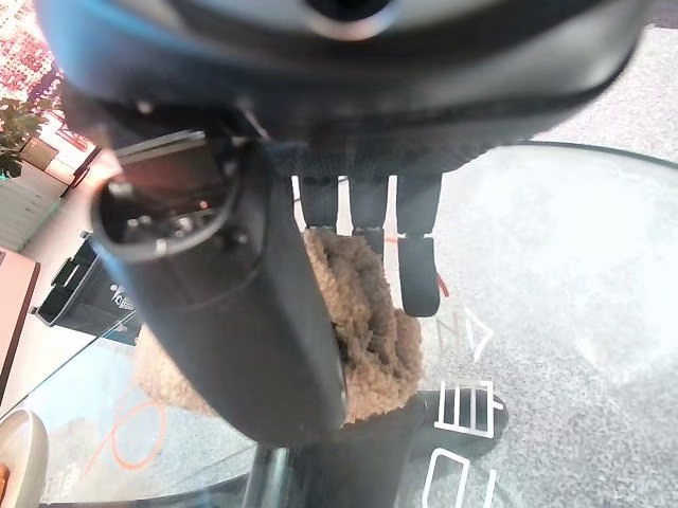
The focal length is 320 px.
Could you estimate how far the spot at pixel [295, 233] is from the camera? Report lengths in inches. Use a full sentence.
Measured from the camera, the spot at pixel [295, 233] is 2.8 inches away.
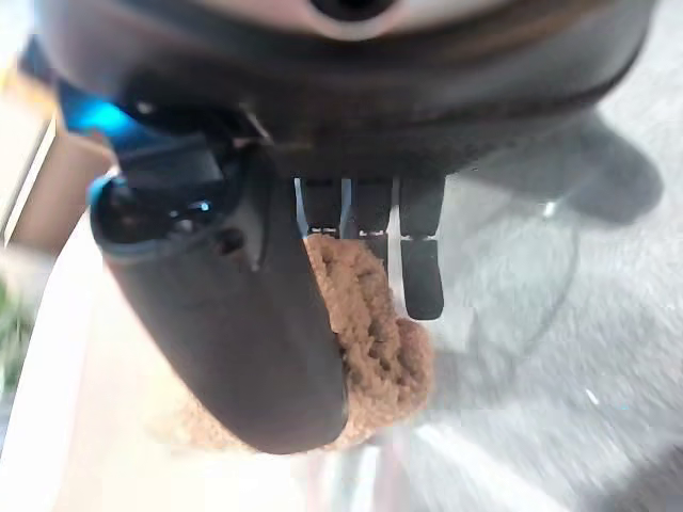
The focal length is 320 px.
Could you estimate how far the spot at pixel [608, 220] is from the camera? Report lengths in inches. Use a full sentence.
Measured from the camera, the spot at pixel [608, 220] is 15.6 inches away.
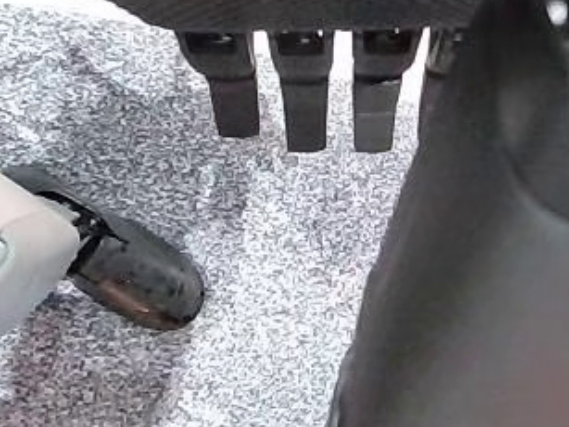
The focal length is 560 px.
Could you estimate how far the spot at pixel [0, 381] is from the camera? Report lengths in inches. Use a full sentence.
Measured from the camera, the spot at pixel [0, 381] is 18.4 inches away.
